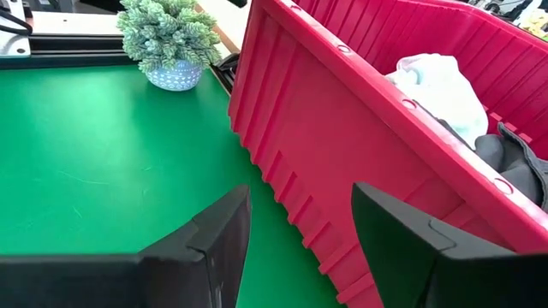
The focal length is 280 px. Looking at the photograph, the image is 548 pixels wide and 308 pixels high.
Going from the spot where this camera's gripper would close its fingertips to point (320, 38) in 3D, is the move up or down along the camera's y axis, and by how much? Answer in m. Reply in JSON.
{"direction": "up", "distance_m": 0.106}

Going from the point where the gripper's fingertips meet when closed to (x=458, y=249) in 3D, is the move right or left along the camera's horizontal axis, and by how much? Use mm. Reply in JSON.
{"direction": "right", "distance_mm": 28}

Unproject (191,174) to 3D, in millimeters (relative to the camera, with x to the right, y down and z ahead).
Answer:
(-112, 27, 371)

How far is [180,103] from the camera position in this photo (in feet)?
1.50

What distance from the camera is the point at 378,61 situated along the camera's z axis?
529 millimetres

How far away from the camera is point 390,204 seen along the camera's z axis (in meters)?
0.08

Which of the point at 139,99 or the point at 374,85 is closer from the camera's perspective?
the point at 374,85

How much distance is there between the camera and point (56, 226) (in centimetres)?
27.9

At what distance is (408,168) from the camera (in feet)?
0.60

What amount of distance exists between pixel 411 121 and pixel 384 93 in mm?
26

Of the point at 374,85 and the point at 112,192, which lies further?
the point at 112,192

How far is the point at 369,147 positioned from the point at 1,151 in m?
0.40

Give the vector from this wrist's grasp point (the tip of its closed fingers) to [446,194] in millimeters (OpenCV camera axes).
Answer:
(92, 5, 56)

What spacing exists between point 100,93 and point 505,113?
73.8 centimetres

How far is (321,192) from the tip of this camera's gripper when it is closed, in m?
0.17

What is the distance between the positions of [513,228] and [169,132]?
0.40 metres

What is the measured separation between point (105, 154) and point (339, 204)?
0.30m

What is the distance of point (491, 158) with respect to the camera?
0.27 metres

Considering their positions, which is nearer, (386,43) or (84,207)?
(84,207)

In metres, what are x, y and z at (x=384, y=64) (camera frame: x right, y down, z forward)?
(0.215, -0.178, 0.545)

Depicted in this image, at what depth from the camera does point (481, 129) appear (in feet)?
1.29

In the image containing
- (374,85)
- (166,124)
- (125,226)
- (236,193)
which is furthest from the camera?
(166,124)

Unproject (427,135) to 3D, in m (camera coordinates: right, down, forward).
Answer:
(0.086, -0.011, 0.155)

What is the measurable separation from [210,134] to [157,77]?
0.12 metres

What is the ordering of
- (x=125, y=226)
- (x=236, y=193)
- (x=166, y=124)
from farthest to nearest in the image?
(x=166, y=124)
(x=125, y=226)
(x=236, y=193)

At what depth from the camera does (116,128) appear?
38.6 centimetres

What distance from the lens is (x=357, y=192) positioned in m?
0.10
